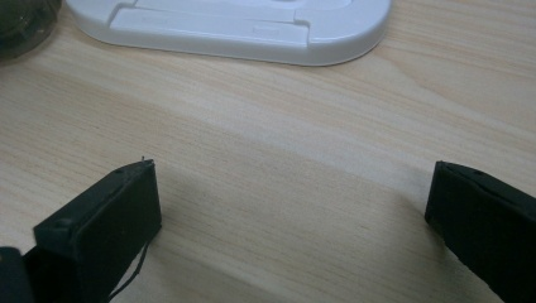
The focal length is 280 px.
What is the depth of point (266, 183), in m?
0.104
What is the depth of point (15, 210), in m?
0.100
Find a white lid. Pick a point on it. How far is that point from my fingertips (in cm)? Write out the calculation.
Where the fingertips would meet: pixel (289, 167), depth ≈ 11.2 cm
White lid: pixel (253, 24), depth ≈ 12.9 cm
Ahead = object depth - fingertip depth = 12.9 - 11.2 = 1.7 cm
Right of the fingertips ≈ -1.5 cm
Down from the fingertips ≈ -6.6 cm
Total distance = √(ahead² + right² + down²) = √(1.7² + (-1.5)² + (-6.6)²) = 7.0 cm
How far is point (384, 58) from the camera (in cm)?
13.2
